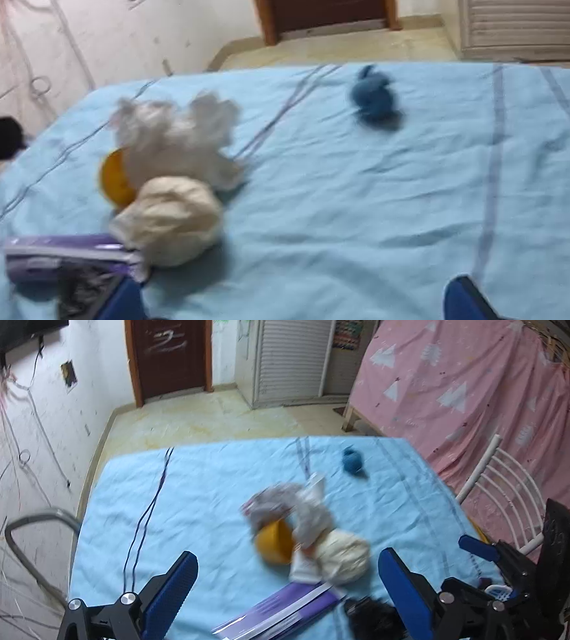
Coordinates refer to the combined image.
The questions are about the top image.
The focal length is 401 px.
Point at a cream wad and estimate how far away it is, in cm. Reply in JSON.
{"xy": [172, 219], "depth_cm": 19.7}
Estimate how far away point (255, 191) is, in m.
0.25
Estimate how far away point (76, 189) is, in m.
0.30
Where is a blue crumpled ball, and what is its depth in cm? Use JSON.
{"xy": [373, 96], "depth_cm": 26.8}
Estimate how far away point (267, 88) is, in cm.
35.6
